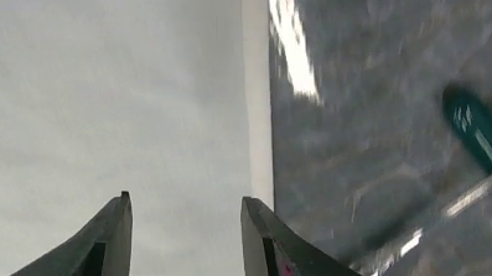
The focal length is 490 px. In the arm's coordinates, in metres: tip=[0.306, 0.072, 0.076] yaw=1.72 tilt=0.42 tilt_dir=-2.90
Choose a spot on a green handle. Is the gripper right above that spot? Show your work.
Green handle: at (471, 120)
Going straight down, the gripper lands at: (193, 122)
Gap right in the image ~ 0.113 m
Gap up in the image ~ 0.005 m
Image right, in the arm's axes = (cos(yaw), sin(yaw)) = (cos(1.72), sin(1.72)) = (-0.149, 0.989)
Image up, in the arm's axes = (-sin(yaw), cos(yaw)) = (-0.989, -0.149)
Move = gap right * image right + gap up * image up = 0.113 * (-0.149, 0.989) + 0.005 * (-0.989, -0.149) = (-0.022, 0.111) m
Goal = tip + move = (0.306, 0.072) + (-0.022, 0.111) = (0.284, 0.183) m
Distance to move = sqrt((-0.022)**2 + 0.111**2) = 0.113 m
Lined up (within 0.02 m)? 0.113 >= 0.02, so no
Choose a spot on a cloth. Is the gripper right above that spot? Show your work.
Cloth: at (34, 29)
Going straight down, the gripper lands at: (193, 122)
Gap right in the image ~ -0.063 m
Gap up in the image ~ 0.041 m
Image right, in the arm's axes = (cos(yaw), sin(yaw)) = (cos(1.72), sin(1.72)) = (-0.149, 0.989)
Image up, in the arm's axes = (-sin(yaw), cos(yaw)) = (-0.989, -0.149)
Move = gap right * image right + gap up * image up = -0.063 * (-0.149, 0.989) + 0.041 * (-0.989, -0.149) = (-0.031, -0.068) m
Goal = tip + move = (0.306, 0.072) + (-0.031, -0.068) = (0.275, 0.004) m
Distance to move = sqrt((-0.031)**2 + (-0.068)**2) = 0.075 m
Lined up (within 0.02 m)? 0.075 >= 0.02, so no
